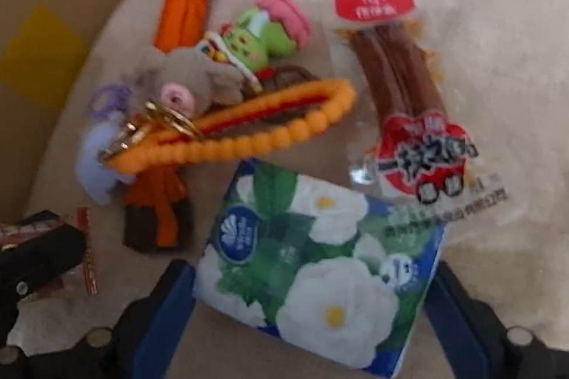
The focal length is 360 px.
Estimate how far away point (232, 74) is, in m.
0.135
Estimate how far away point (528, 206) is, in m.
0.117
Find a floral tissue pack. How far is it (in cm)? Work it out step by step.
Pixel: (312, 262)
Endpoints: (289, 342), (345, 188)
Span in pixels = √((345 − 289)² + (342 − 188)²) = 164 px
True span ≈ 4.8 cm
Depth = focal length × true span / span in pixels = 360 × 4.8 / 164 = 10.5 cm
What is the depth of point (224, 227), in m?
0.110
